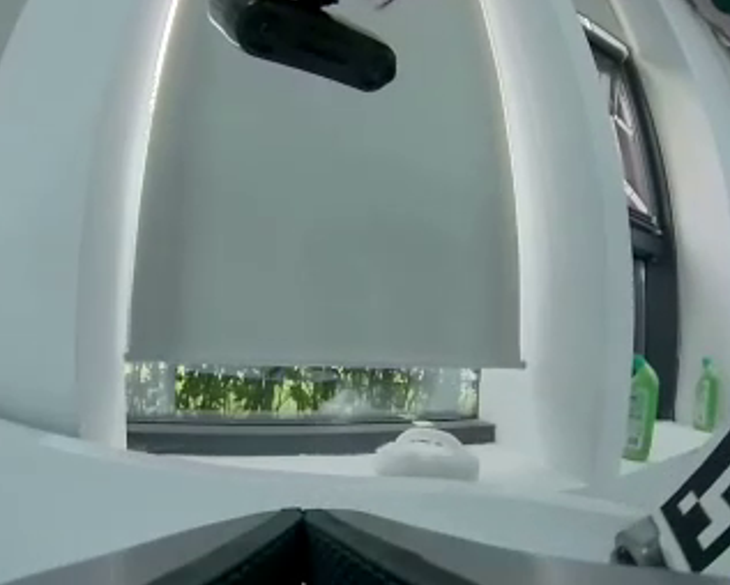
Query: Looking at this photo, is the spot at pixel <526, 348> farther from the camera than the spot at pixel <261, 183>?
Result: Yes
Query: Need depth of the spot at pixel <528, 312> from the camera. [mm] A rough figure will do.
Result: 710 mm
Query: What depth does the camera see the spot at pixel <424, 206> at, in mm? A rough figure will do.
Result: 659 mm
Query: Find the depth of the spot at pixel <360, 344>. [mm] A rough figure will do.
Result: 580 mm
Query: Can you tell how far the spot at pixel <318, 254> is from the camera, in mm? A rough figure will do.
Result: 580 mm
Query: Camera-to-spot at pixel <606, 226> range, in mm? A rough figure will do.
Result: 579 mm
